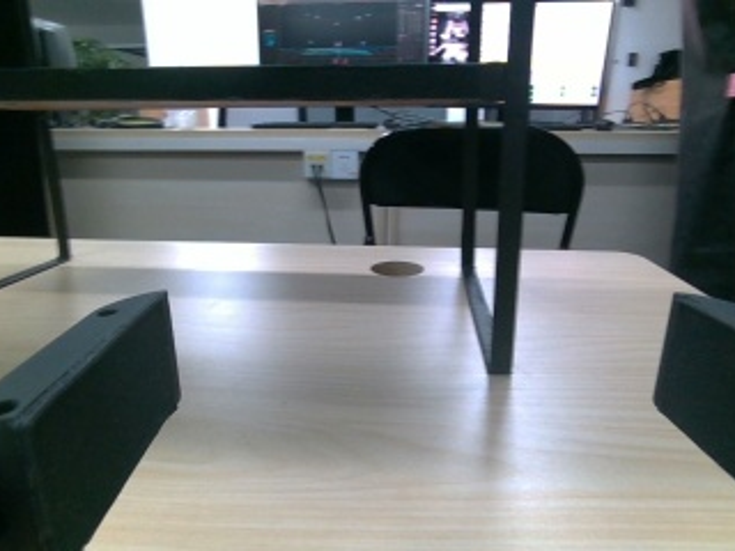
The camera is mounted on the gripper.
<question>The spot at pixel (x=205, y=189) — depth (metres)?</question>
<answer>The spot at pixel (x=205, y=189) sits about 1.576 m away.</answer>
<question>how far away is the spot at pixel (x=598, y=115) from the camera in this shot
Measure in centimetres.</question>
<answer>166.9 cm.</answer>
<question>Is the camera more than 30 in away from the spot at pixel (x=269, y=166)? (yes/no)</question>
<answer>Yes</answer>
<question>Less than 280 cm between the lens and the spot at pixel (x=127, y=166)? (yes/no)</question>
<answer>Yes</answer>
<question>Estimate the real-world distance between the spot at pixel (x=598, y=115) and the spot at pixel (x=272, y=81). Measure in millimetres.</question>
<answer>Straight line: 1694 mm.</answer>
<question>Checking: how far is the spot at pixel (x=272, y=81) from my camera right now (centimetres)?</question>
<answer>I'd say 25.5 cm.</answer>
